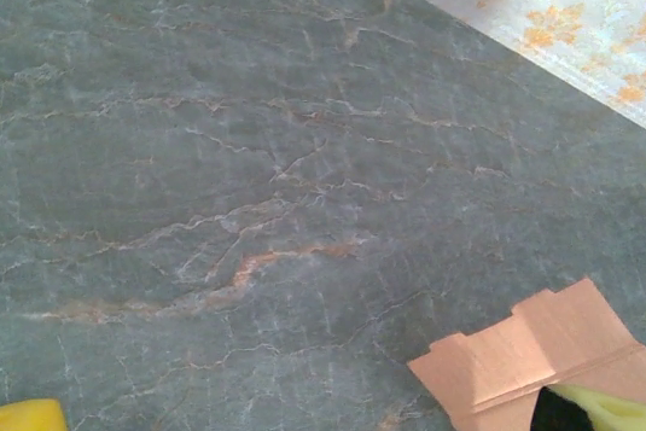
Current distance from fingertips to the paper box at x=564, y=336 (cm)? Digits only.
17
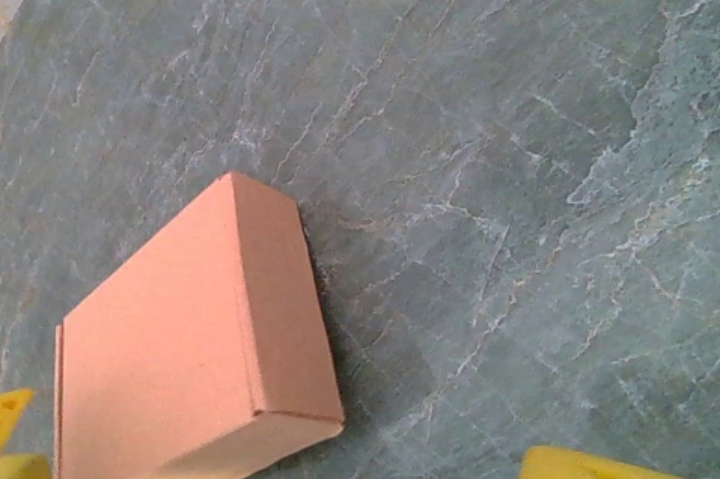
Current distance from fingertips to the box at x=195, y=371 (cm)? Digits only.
13
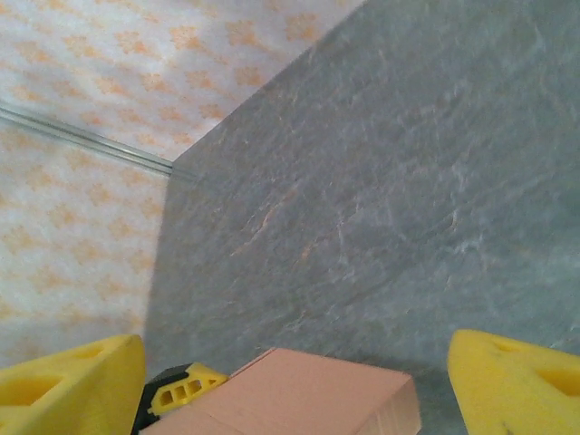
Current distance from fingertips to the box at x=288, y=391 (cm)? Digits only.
19
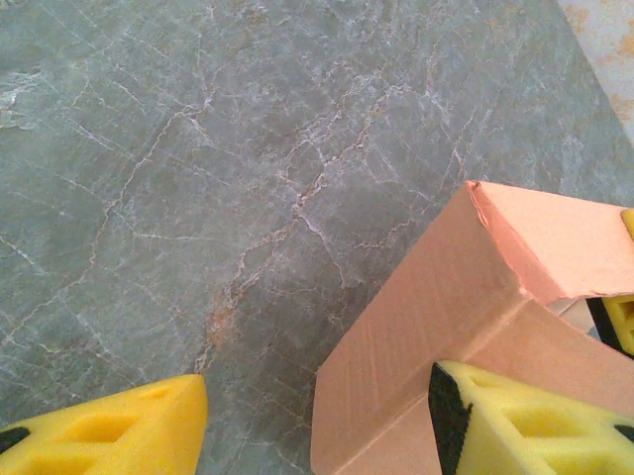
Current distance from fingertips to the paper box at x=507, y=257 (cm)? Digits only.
5
